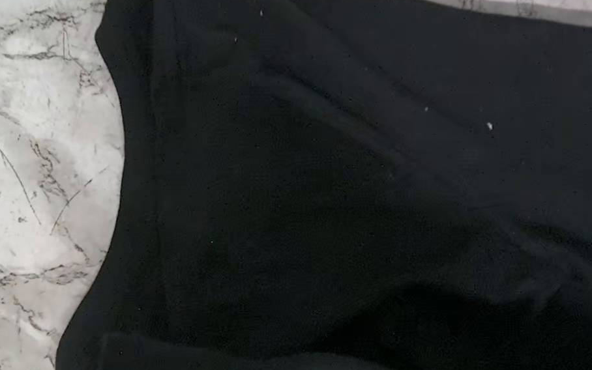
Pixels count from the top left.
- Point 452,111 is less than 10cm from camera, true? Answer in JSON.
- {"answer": false}
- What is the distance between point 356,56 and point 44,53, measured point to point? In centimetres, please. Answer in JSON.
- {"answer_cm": 17.6}
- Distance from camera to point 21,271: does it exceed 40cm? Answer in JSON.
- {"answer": false}
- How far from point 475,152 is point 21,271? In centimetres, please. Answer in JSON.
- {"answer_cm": 25.6}
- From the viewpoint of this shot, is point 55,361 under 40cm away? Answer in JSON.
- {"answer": true}
